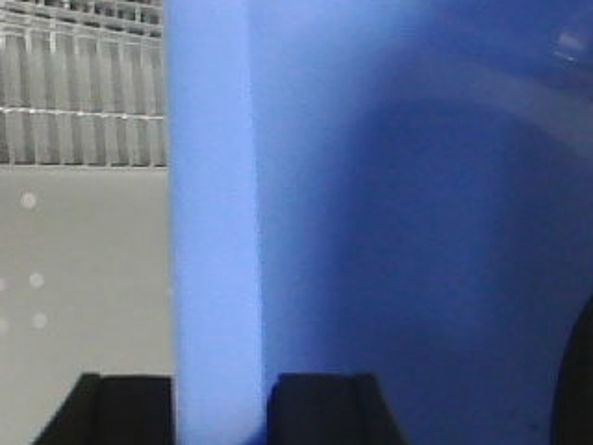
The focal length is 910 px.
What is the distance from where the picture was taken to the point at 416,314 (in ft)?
0.618

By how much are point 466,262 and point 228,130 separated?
100 mm

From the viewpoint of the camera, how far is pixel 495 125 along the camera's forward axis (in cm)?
21.5

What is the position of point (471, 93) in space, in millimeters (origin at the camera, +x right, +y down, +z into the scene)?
(40, -29, 211)

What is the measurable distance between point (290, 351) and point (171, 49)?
0.235ft

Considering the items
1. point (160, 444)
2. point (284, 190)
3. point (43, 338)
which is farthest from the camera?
point (43, 338)

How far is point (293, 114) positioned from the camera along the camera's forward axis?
17.5cm

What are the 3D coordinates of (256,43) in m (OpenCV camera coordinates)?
(-0.007, -0.034, 0.171)

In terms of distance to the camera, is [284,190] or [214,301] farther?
[284,190]

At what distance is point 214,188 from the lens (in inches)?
4.43

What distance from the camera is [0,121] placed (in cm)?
114.7

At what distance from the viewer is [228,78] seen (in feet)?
0.382

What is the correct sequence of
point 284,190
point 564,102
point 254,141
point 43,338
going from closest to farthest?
point 254,141 < point 284,190 < point 564,102 < point 43,338

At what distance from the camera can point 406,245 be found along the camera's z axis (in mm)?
191

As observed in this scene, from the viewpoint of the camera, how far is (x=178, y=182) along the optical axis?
11.2 centimetres

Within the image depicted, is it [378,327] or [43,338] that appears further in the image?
[43,338]

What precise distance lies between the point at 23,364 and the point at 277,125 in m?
1.037

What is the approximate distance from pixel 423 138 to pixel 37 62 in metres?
1.071

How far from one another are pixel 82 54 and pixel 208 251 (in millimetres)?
1175

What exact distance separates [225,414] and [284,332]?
6.9 cm

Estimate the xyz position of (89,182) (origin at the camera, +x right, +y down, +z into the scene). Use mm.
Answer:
(-282, -54, 1227)

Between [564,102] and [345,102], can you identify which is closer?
[345,102]

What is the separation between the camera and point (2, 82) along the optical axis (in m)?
1.153
